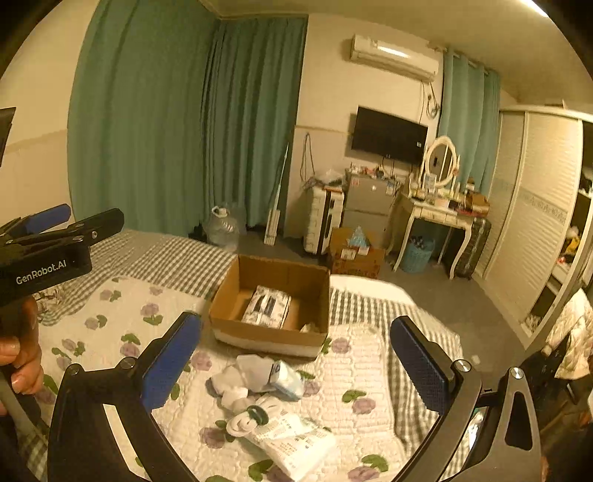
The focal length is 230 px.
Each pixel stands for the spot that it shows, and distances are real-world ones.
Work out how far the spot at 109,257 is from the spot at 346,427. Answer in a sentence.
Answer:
A string stretched from the spot at 109,257 to the spot at 346,427 would measure 82.5 centimetres.
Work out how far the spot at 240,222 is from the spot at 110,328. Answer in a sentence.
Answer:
A string stretched from the spot at 240,222 to the spot at 110,328 would measure 194.9 centimetres.
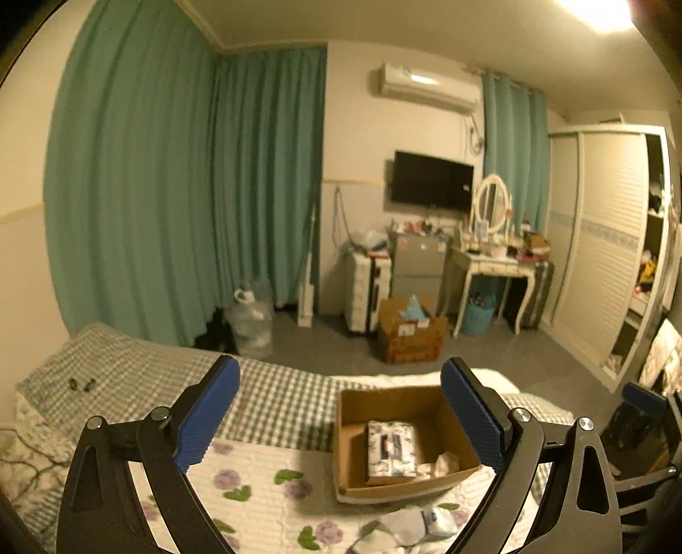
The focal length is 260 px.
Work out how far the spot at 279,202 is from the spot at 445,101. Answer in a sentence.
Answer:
A string stretched from the spot at 279,202 to the spot at 445,101 would measure 165.6 centimetres.
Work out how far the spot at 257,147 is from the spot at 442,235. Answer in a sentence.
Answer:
A string stretched from the spot at 257,147 to the spot at 442,235 would measure 162.7 centimetres.
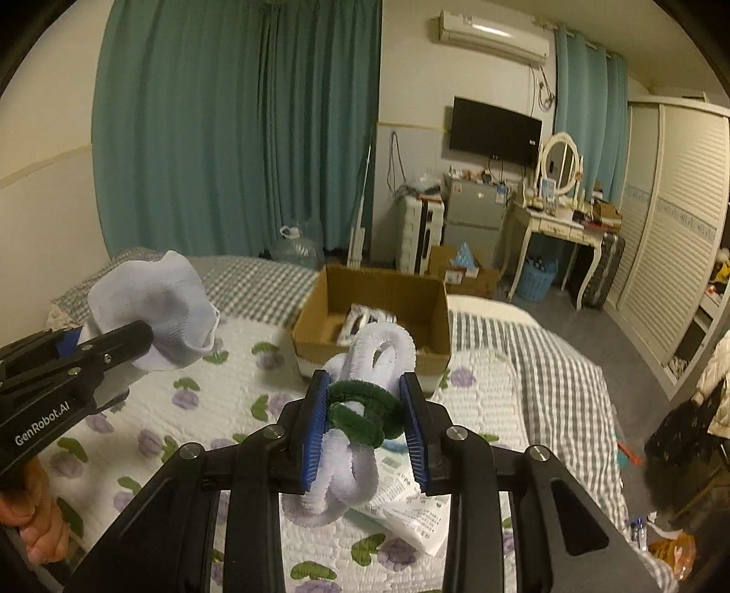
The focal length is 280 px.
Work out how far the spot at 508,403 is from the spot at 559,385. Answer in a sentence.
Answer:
A string stretched from the spot at 508,403 to the spot at 559,385 would measure 11.3 centimetres.
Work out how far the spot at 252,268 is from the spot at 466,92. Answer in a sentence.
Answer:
A string stretched from the spot at 252,268 to the spot at 466,92 would measure 203.0 centimetres.
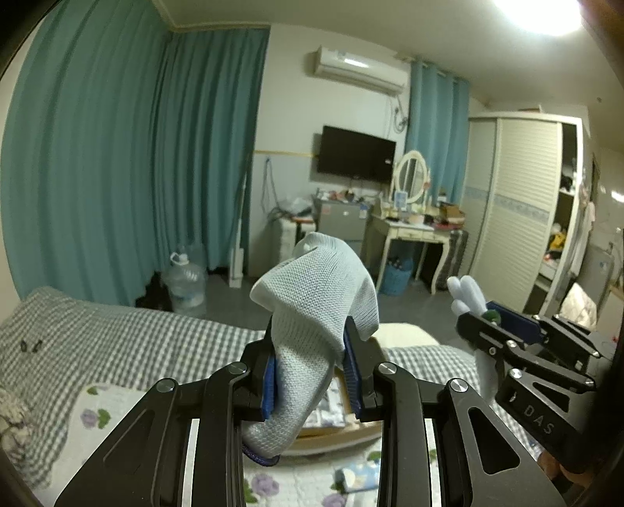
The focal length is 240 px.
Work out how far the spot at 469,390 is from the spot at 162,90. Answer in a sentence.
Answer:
A string stretched from the spot at 469,390 to the spot at 162,90 would measure 239.1 centimetres.
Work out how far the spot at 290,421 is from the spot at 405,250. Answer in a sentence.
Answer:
A string stretched from the spot at 290,421 to the spot at 405,250 would measure 250.4 centimetres.
